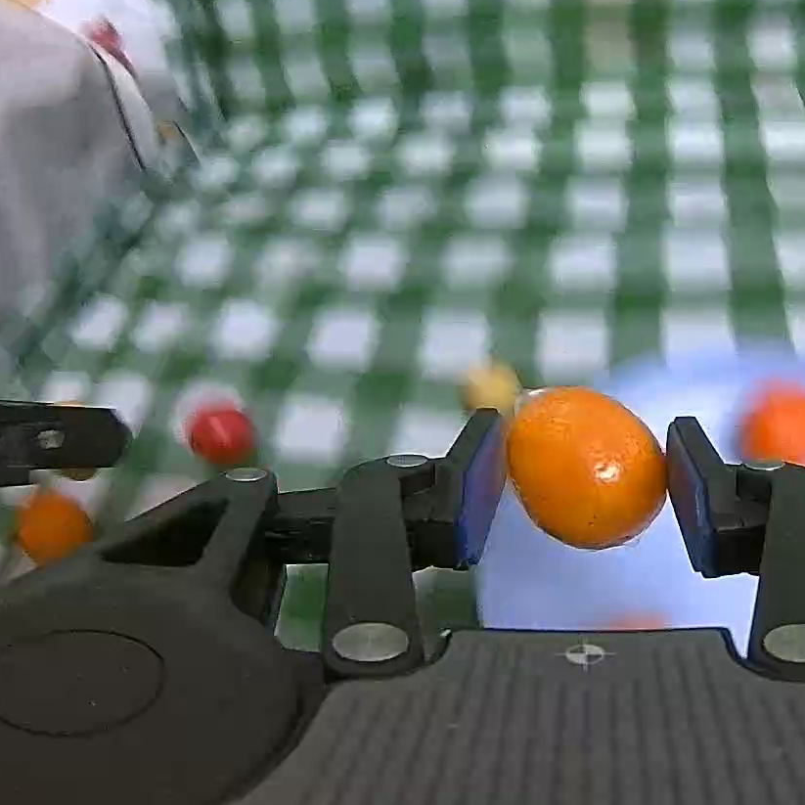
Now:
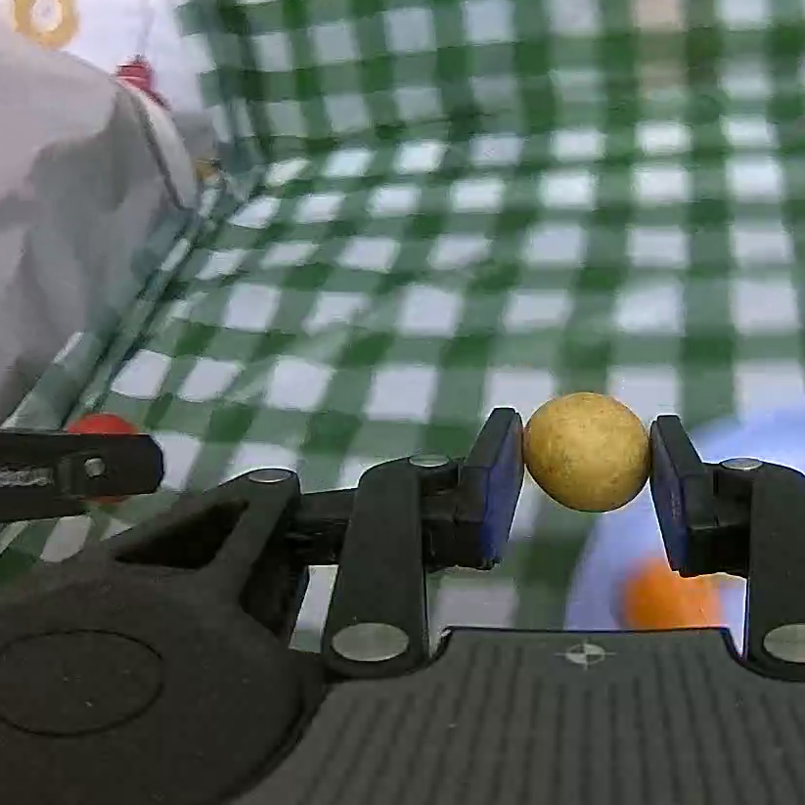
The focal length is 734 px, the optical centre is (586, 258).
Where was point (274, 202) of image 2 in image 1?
[230, 159]
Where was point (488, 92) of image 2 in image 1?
[440, 56]
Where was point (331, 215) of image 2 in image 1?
[284, 172]
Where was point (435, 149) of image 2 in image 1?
[388, 110]
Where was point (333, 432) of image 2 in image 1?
[277, 378]
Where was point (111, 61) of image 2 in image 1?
[80, 24]
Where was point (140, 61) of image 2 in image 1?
[108, 24]
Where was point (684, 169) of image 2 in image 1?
[625, 132]
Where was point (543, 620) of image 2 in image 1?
hidden
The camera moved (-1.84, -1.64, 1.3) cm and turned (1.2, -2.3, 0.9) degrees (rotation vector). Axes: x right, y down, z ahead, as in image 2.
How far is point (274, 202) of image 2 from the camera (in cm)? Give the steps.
Match in image 1: (230, 159)
Lens distortion: too large to triangulate
Depth by eye ~ 52.5 cm
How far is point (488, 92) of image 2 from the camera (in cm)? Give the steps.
Match in image 1: (440, 56)
Lens distortion: too large to triangulate
Depth by eye ~ 53.5 cm
